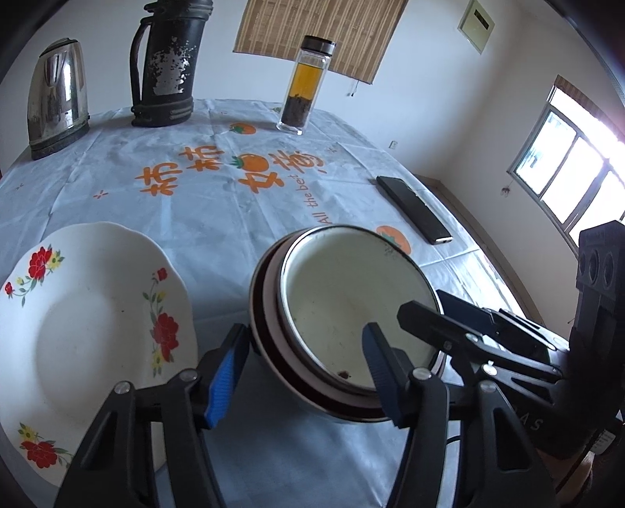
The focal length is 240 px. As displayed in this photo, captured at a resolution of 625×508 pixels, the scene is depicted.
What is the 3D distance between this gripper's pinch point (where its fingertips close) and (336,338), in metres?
0.034

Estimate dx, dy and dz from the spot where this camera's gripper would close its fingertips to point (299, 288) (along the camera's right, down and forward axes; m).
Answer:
(-0.004, -0.021, 0.023)

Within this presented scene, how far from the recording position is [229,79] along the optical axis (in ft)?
3.987

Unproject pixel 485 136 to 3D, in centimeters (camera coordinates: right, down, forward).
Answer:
(236.5, -171.3, 211.2)

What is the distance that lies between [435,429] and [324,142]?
1.667ft

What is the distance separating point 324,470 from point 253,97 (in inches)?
75.65

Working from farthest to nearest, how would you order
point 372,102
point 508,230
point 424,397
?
point 508,230 > point 372,102 > point 424,397

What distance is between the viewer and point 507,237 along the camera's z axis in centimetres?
217.9

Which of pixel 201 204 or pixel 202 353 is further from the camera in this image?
pixel 201 204

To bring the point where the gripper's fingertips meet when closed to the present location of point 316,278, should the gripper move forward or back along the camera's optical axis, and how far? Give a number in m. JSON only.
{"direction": "forward", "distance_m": 0.029}

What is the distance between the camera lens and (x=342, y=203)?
30.5cm

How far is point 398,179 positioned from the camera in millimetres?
418

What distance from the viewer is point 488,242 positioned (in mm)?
2408

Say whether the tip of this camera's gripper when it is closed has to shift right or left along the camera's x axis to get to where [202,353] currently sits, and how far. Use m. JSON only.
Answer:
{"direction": "left", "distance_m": 0.068}

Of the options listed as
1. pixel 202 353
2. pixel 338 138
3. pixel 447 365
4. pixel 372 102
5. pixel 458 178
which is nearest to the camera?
pixel 202 353

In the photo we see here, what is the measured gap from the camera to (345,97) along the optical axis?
63.64 inches

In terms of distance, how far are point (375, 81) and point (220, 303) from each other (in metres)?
2.238

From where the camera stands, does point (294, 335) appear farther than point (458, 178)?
No

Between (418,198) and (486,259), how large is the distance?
0.184 m

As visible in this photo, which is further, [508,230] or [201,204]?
[508,230]

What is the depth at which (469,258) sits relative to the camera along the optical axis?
33.9 cm

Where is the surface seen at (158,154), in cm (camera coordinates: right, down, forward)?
(-21.1, -16.1, 26.8)

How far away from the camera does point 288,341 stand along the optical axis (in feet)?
0.330

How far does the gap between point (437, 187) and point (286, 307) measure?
3.634 meters

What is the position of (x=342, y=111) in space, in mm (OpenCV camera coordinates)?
(322, -1337, 1725)

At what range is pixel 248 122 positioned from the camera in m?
0.421

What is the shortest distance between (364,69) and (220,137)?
188.2 centimetres
